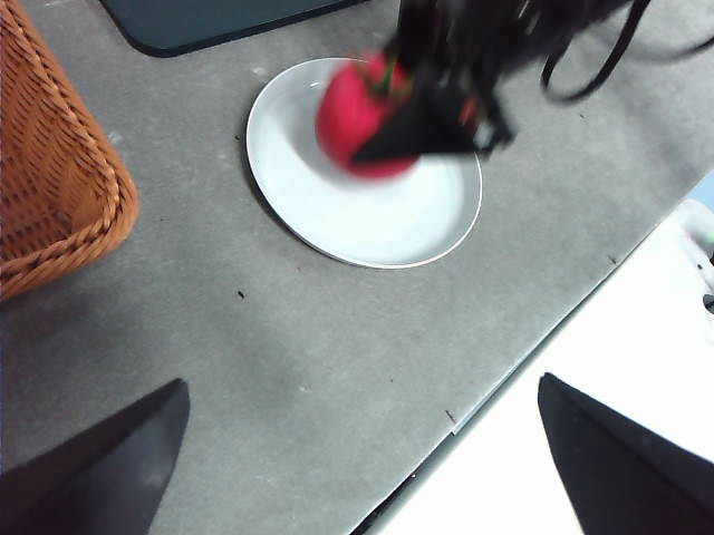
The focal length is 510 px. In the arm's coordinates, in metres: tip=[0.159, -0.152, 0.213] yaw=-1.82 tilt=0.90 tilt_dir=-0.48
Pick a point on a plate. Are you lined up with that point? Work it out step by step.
Plate: at (368, 223)
Going straight down, the gripper lands at: (271, 484)
Gap right in the picture ≈ 0.053 m
Gap up in the picture ≈ 0.180 m
Picture right, in the arm's axes = (cos(yaw), sin(yaw)) = (cos(-1.82), sin(-1.82)) = (-0.247, -0.969)
Picture up, in the arm's axes = (-sin(yaw), cos(yaw)) = (0.969, -0.247)
Move = gap right * picture right + gap up * picture up = 0.053 * (-0.247, -0.969) + 0.180 * (0.969, -0.247) = (0.161, -0.096) m
New position = tip + move = (0.159, -0.152) + (0.161, -0.096) = (0.320, -0.248) m
Length of the move = sqrt(0.161^2 + (-0.096)^2) = 0.187 m
Lined up (within 0.02 m)? 0.187 >= 0.02, so no
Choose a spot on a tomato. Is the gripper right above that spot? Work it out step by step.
Tomato: at (357, 105)
Going straight down, the gripper lands at: (271, 484)
Gap right in the picture ≈ 0.025 m
Gap up in the picture ≈ 0.215 m
Picture right, in the arm's axes = (cos(yaw), sin(yaw)) = (cos(-1.82), sin(-1.82)) = (-0.247, -0.969)
Picture up, in the arm's axes = (-sin(yaw), cos(yaw)) = (0.969, -0.247)
Move = gap right * picture right + gap up * picture up = 0.025 * (-0.247, -0.969) + 0.215 * (0.969, -0.247) = (0.202, -0.077) m
New position = tip + move = (0.159, -0.152) + (0.202, -0.077) = (0.361, -0.229) m
Length of the move = sqrt(0.202^2 + (-0.077)^2) = 0.216 m
Lined up (within 0.02 m)? 0.216 >= 0.02, so no
